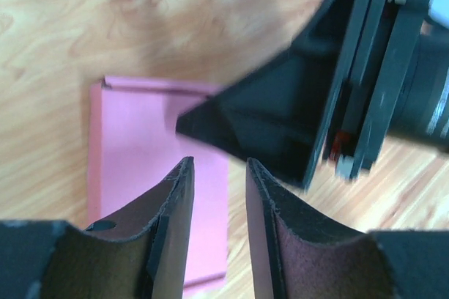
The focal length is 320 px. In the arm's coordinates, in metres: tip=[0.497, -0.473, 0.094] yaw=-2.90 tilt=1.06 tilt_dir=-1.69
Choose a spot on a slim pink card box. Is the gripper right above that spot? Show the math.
Slim pink card box: at (138, 149)
Spot straight below the gripper: (163, 158)
Offset right in the picture ≈ -0.024 m
Offset up in the picture ≈ 0.006 m
Picture right, in the arm's axes = (cos(yaw), sin(yaw)) = (cos(-2.90), sin(-2.90)) = (-0.971, -0.239)
Picture up, in the arm's axes = (-sin(yaw), cos(yaw)) = (0.239, -0.971)
Move = offset right · picture right + offset up · picture up = -0.024 · (-0.971, -0.239) + 0.006 · (0.239, -0.971) = (0.025, 0.000) m
Target = tip + move = (0.497, -0.473) + (0.025, 0.000) = (0.522, -0.473) m
Distance to move = √(0.025² + 0.000²) = 0.025 m
Lined up (within 0.02 m)? 0.025 ≥ 0.02, so no
